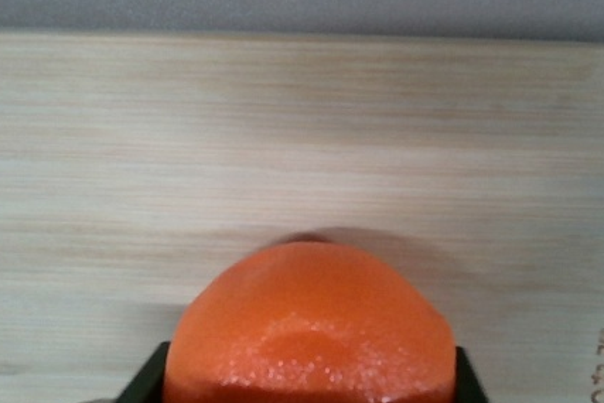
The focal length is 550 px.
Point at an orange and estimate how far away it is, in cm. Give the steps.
Location: (309, 385)
Edges: (166, 376), (453, 376)
Apparent size = 453 - 166 = 287 px
Physical size ≈ 6.6 cm
Depth = focal length · physical size / apparent size = 550 · 6.6 / 287 = 12.6 cm
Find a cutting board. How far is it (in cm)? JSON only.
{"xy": [82, 176], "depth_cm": 15.9}
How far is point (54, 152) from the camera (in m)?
0.157
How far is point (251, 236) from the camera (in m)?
0.163
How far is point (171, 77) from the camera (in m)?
0.151
